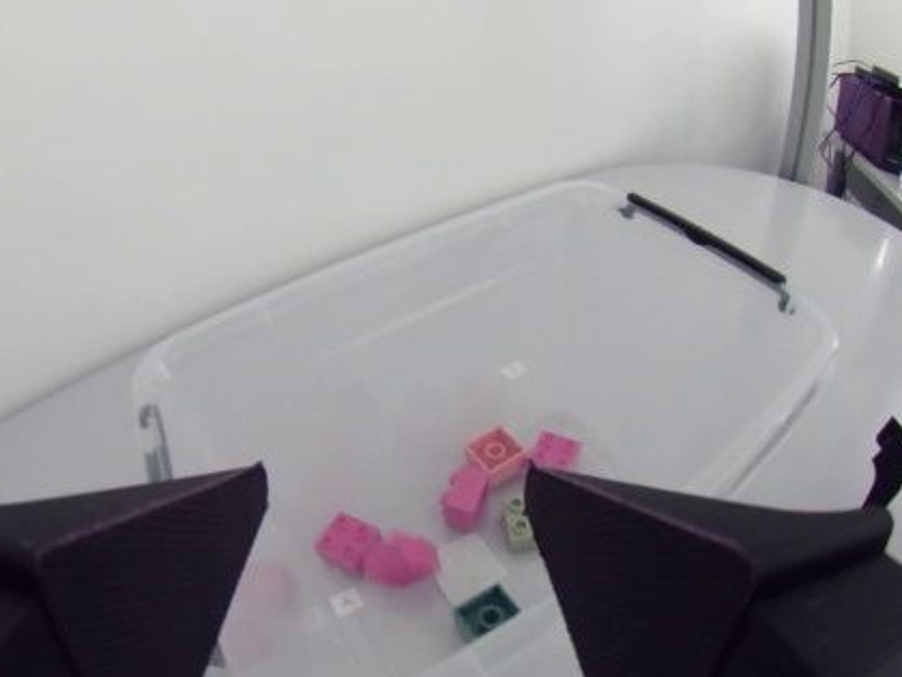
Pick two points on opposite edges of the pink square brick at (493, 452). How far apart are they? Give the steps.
True size ≈ 3.8 cm
Endpoints: (477, 436), (515, 474)
Apparent size = sqrt((515 - 477)^2 + (474 - 436)^2) = 54 px
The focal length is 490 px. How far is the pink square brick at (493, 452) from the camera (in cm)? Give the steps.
Distance = focal length * true size / apparent size = 490 * 3.8 / 54 = 34.5 cm
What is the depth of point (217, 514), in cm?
8.1
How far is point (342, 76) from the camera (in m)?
0.461
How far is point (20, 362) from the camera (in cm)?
45.0
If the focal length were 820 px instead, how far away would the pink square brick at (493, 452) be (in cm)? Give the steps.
Distance = focal length * true size / apparent size = 820 * 3.8 / 54 = 57.7 cm
